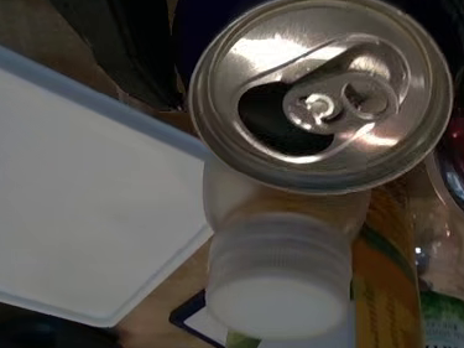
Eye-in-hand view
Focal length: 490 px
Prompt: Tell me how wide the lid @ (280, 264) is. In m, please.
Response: 0.042

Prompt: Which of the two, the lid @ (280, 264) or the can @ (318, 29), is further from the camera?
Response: lid

